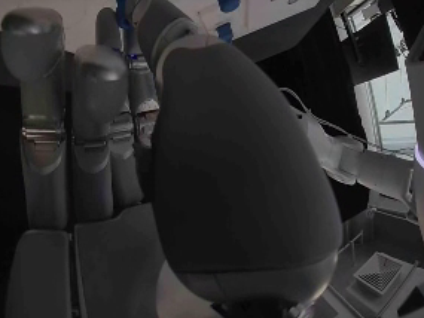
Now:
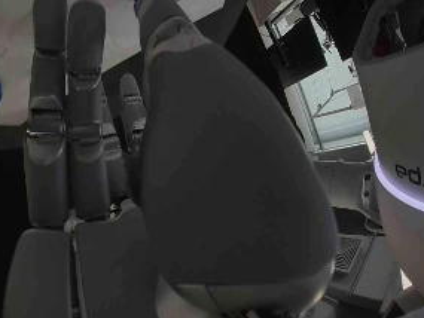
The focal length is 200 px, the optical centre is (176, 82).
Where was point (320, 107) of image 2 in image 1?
[388, 114]
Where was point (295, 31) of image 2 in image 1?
[371, 28]
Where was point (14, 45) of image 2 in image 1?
[196, 17]
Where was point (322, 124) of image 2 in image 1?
[387, 133]
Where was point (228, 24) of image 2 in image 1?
[313, 20]
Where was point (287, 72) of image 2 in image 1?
[359, 69]
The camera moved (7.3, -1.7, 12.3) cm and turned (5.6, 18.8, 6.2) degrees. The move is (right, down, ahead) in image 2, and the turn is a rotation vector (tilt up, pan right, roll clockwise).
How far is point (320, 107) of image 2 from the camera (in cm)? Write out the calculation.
In image 1: (388, 114)
Lens distortion: too large to triangulate
Depth ≈ 304.8 cm
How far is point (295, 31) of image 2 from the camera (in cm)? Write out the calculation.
In image 1: (371, 28)
Lens distortion: too large to triangulate
Depth ≈ 139.6 cm
